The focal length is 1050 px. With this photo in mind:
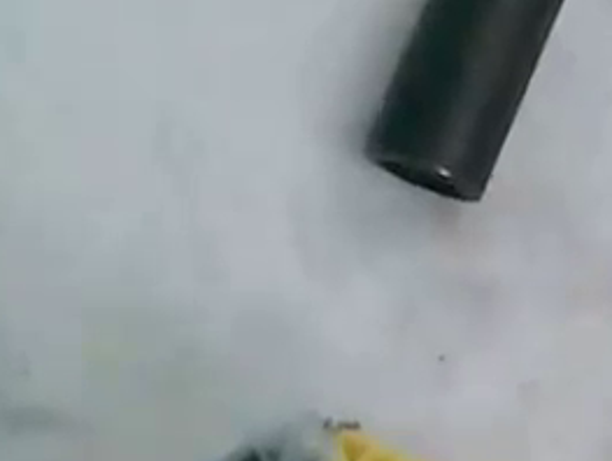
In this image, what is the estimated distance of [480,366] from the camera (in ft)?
0.490

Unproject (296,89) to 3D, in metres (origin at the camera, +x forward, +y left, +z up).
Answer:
(0.159, 0.001, 0.021)

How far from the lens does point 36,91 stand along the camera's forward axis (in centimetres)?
16.4

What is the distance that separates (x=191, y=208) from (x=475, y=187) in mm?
44

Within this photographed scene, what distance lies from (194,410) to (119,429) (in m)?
0.011

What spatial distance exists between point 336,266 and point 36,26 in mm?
60

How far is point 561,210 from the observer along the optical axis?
15.2 centimetres

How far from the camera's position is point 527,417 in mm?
148

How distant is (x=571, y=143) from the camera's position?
0.153 meters

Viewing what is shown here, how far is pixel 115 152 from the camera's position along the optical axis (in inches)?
6.34

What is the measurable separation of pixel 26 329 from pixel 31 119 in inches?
1.26

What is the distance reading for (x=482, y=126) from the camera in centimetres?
13.8

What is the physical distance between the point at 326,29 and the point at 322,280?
0.039m

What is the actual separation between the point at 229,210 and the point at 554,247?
0.048m

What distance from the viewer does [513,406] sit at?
0.486 ft

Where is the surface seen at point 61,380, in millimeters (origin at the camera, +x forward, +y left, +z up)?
(156, 36, -22)

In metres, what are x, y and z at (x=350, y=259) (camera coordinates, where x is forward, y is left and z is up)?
(0.154, -0.007, -0.004)

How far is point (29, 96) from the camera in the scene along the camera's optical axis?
0.539 ft
